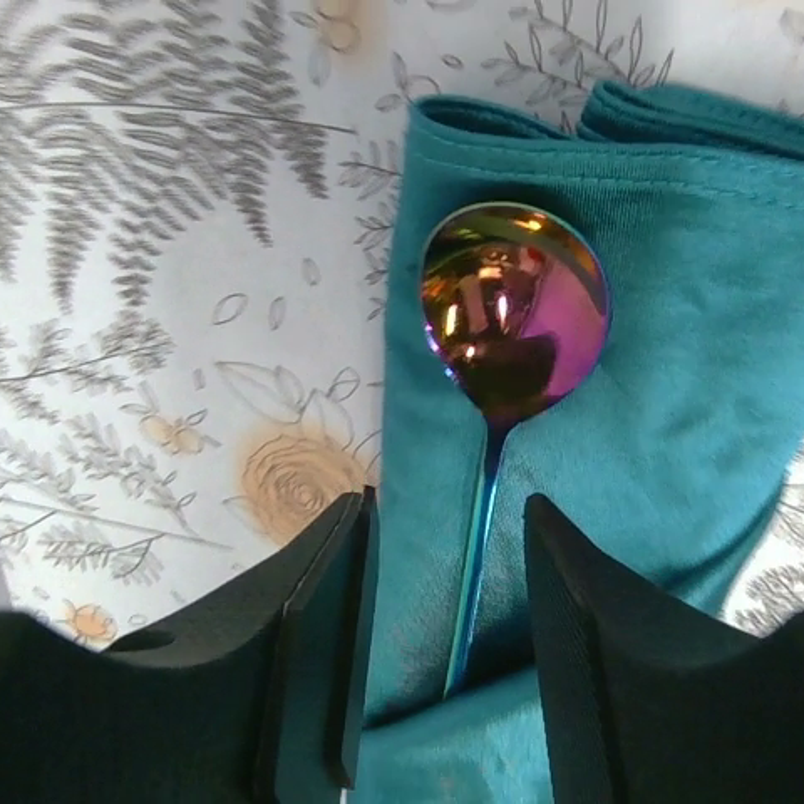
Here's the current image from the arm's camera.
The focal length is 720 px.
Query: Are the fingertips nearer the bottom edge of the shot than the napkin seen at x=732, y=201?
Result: yes
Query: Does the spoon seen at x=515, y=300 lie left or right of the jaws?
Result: right
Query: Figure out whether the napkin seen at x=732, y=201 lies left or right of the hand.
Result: right
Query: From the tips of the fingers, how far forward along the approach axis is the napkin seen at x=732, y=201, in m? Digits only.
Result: 0.023
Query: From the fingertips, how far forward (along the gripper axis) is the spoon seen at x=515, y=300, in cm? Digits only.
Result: 1.8
